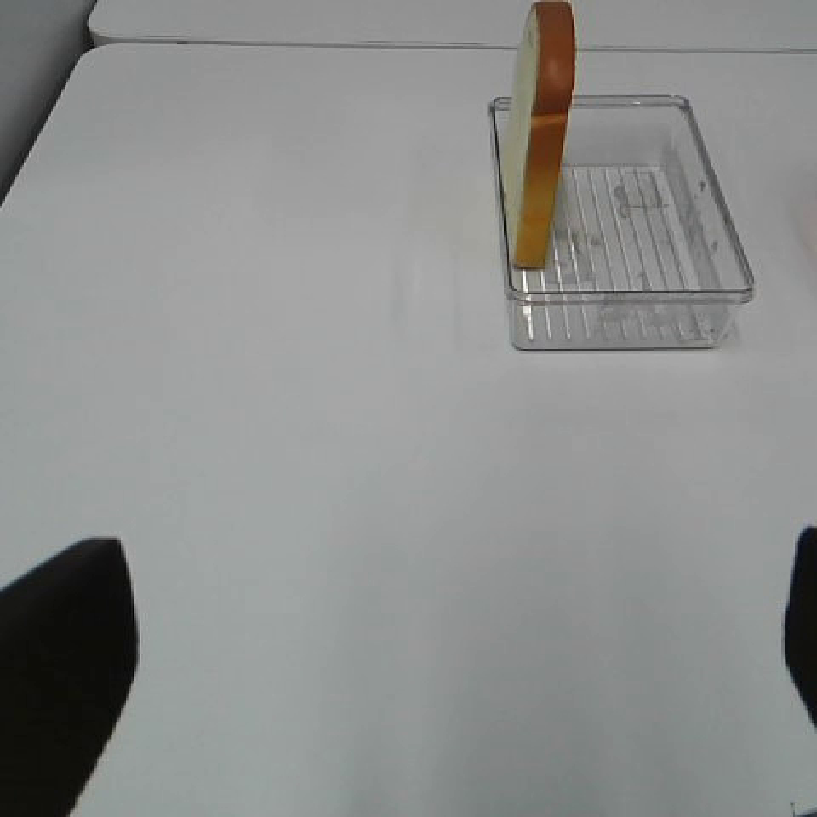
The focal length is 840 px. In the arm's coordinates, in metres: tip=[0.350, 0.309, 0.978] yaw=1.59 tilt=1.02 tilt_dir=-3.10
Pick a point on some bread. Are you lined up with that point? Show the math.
Bread: at (533, 145)
Going straight down, the gripper lands: below the image
Error right in the image: about 0.039 m
Error up in the image: about 0.330 m
Image right, in the arm's axes = (cos(yaw), sin(yaw)) = (cos(1.59), sin(1.59)) = (-0.019, 1.000)
Image up, in the arm's axes = (-sin(yaw), cos(yaw)) = (-1.000, -0.019)
Move = error right * image right + error up * image up = 0.039 * (-0.019, 1.000) + 0.330 * (-1.000, -0.019) = (-0.331, 0.033) m
Target = tip + move = (0.350, 0.309) + (-0.331, 0.033) = (0.019, 0.342) m
Length of the move = sqrt((-0.331)^2 + 0.033^2) = 0.333 m
Lined up (within 0.02 m)? 0.333 >= 0.02, so no
